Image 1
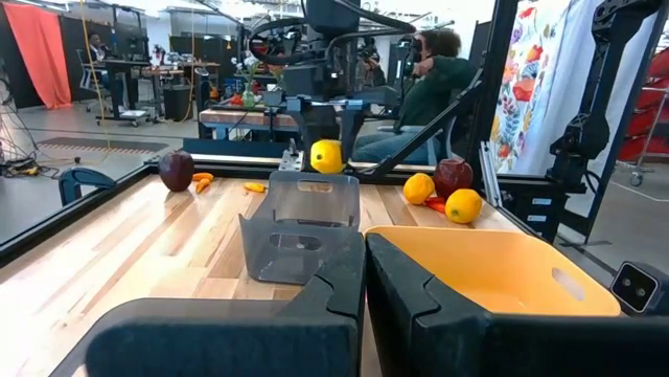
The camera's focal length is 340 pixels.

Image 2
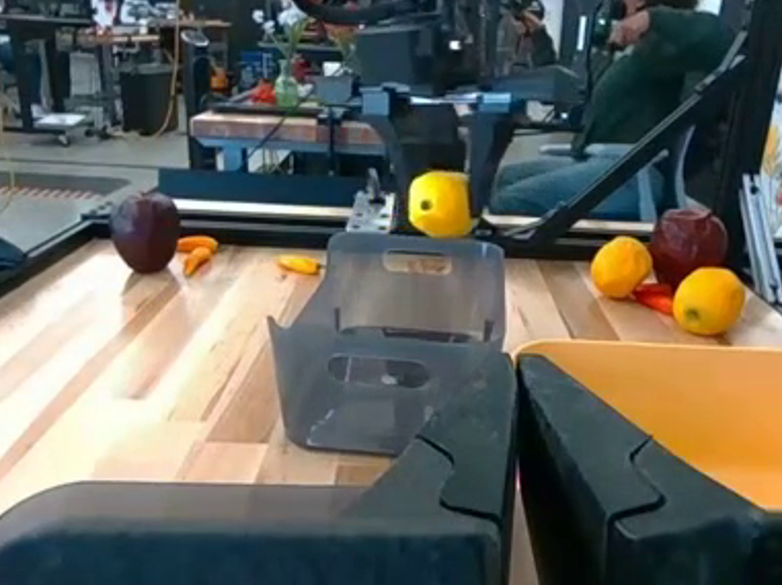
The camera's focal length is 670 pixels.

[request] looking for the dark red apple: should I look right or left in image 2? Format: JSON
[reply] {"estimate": "right"}
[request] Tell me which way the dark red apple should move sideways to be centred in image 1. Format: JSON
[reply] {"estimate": "left"}
